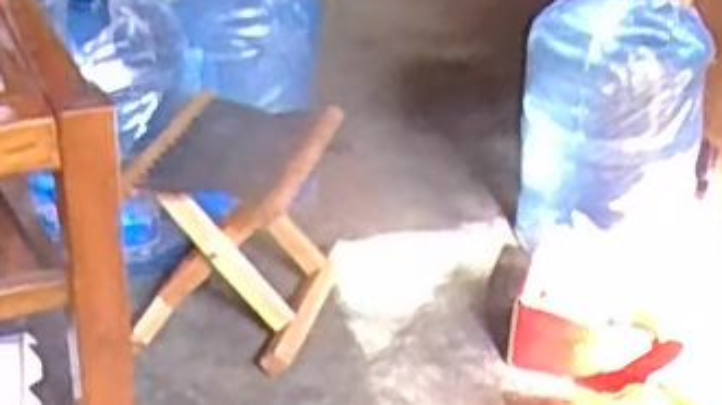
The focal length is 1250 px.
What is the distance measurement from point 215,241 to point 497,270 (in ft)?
1.399

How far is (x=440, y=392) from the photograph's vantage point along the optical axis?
5.117 ft

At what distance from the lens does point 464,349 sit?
1625 millimetres

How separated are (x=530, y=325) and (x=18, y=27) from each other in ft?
2.350

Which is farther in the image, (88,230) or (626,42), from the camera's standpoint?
(626,42)

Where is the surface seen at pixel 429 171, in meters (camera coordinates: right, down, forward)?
(0.118, -0.053, 2.135)

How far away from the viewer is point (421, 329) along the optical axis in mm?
1673

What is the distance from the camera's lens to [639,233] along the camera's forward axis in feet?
5.358

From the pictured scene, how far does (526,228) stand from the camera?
6.069 feet

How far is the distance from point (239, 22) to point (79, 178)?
542 millimetres

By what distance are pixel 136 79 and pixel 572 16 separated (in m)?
0.606

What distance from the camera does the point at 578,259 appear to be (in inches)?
65.89

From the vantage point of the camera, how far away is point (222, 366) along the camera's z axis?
1593 mm

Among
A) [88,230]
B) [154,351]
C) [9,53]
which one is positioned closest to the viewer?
[88,230]

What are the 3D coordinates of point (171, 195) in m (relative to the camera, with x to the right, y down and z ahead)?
(-0.243, -0.008, 1.598)

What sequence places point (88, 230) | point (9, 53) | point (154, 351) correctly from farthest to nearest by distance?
point (154, 351), point (9, 53), point (88, 230)

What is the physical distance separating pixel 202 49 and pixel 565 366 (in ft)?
2.104

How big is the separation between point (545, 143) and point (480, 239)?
0.177 meters

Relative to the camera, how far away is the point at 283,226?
1.749 metres

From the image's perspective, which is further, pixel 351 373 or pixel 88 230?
pixel 351 373

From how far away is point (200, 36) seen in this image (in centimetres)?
167.8

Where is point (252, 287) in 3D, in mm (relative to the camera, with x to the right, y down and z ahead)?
(-142, 112, 1635)
